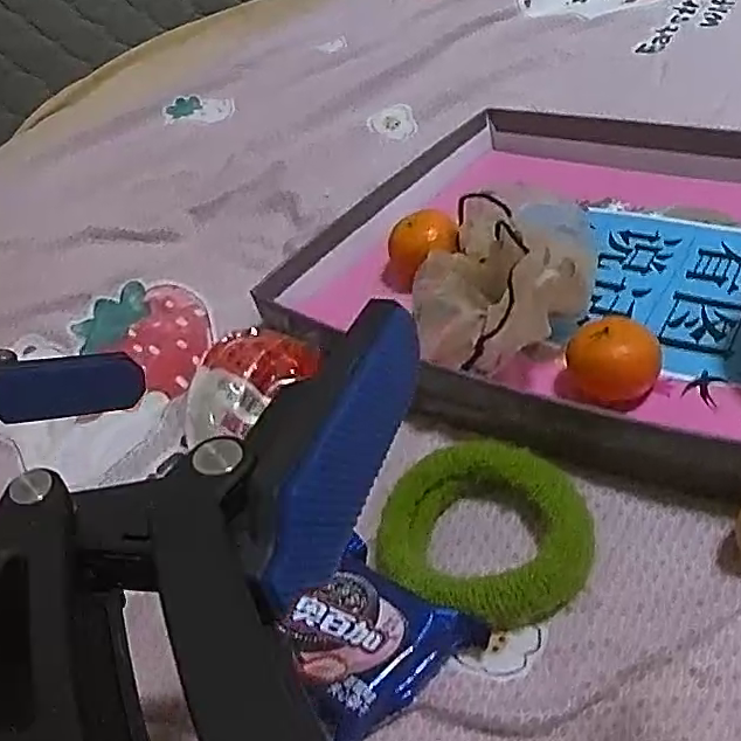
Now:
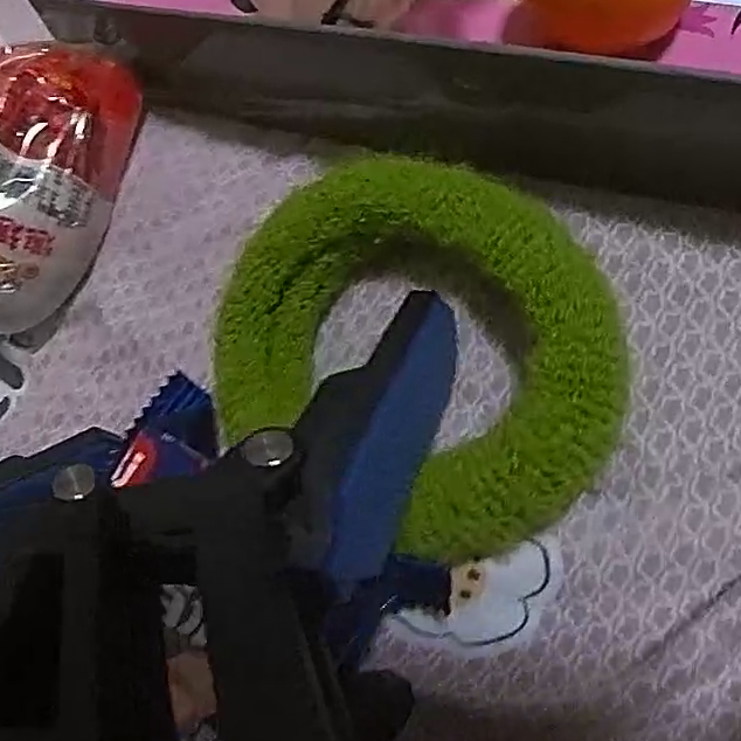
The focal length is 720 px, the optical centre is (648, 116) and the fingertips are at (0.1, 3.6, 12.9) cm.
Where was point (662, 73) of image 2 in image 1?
[634, 422]
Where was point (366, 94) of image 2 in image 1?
[478, 406]
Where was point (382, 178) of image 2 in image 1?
[486, 451]
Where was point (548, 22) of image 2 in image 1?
[578, 384]
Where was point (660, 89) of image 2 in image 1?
[632, 429]
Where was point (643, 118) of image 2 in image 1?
[623, 441]
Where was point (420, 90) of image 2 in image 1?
[508, 410]
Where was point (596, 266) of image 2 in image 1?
[586, 506]
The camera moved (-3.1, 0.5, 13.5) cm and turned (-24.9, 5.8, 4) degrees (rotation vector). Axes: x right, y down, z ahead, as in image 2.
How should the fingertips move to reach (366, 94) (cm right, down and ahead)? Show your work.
Same point in image 1: (478, 406)
Lens distortion: large, but it has little effect on this depth
Corrected for the turn = (478, 406) rotated by (24.9, -5.8, -4) degrees = (423, 95)
Shift in x = 423 - 366 = 57 px
Pixels from centre = 423 - 648 = -225 px
Depth = (focal length * move right - pixels from centre * move ahead) / shift = (720 * (-3.1) - (-225) * 13.5) / 57 = (-2232 - (-3037.5)) / 57 = 805.5 / 57 = 14.1 cm
Right of the camera ~ -5.9 cm
Down from the camera ~ -0.5 cm
Offset = (right, down, depth) - fingertips = (-5.9, -0.5, 14.1) - (0.1, 3.6, 12.9) = (-6.0, -4.1, 1.2) cm
If I closed now, would that point be between the fingertips? no
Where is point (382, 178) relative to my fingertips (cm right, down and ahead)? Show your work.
Same point in image 1: (486, 451)
Lens distortion: too large to triangulate
Depth by eye ~ 12.0 cm
Right of the camera ~ -4.7 cm
Down from the camera ~ 1.1 cm
Offset = (right, down, depth) - fingertips = (-4.7, 1.1, 12.0) - (0.1, 3.6, 12.9) = (-4.8, -2.5, -0.9) cm
If I closed now, would that point be between the fingertips? no
